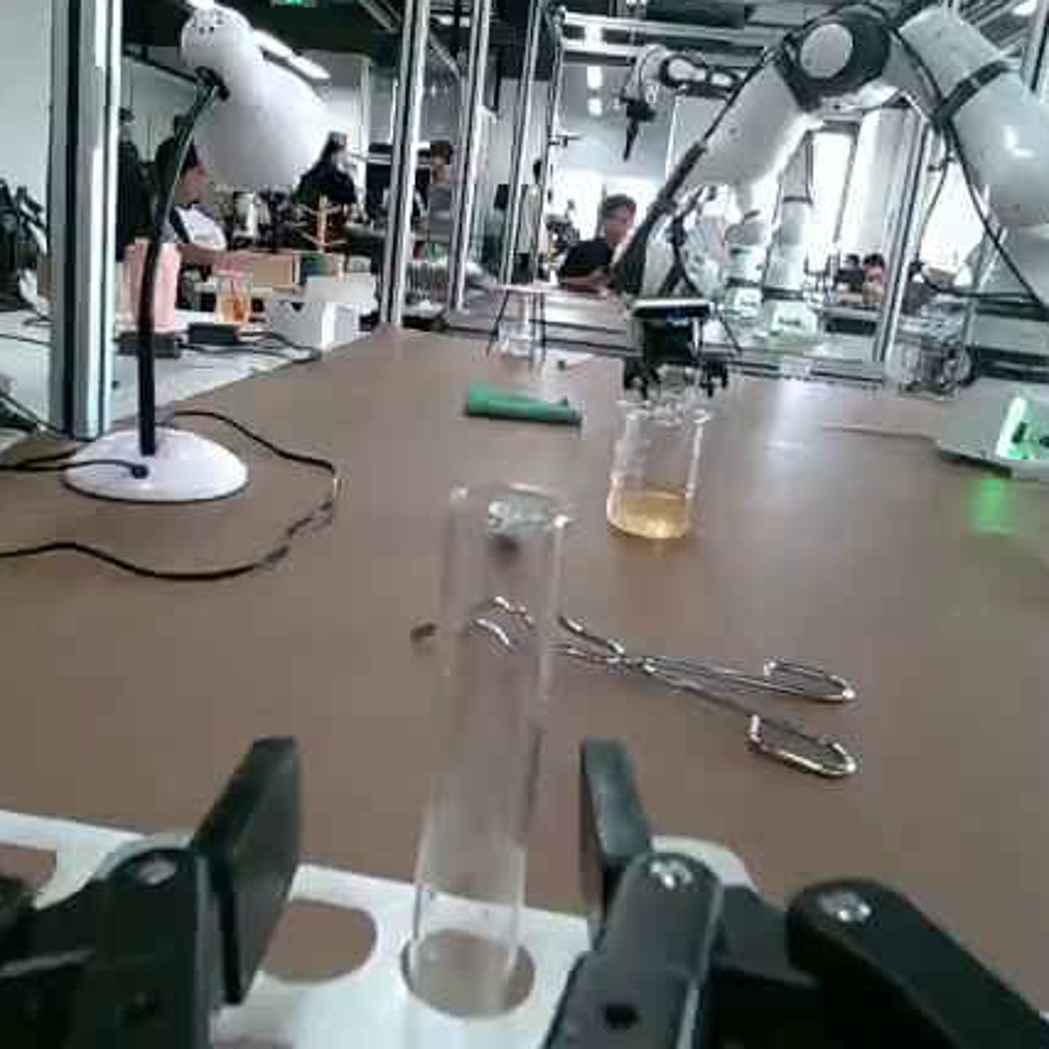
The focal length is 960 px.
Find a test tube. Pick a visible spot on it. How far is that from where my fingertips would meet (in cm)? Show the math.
Where the fingertips would meet: at (442, 782), depth ≈ 15.6 cm
Test tube: at (497, 617), depth ≈ 13.0 cm
Forward = object depth - fingertip depth = 13.0 - 15.6 = -2.6 cm
Right of the fingertips ≈ 0.9 cm
Down from the fingertips ≈ -3.1 cm
Straight-line distance = √(forward² + right² + down²) = √((-2.6)² + 0.9² + (-3.1)²) = 4.1 cm
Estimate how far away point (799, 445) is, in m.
1.22
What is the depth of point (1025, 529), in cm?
92.1
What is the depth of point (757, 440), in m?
1.23
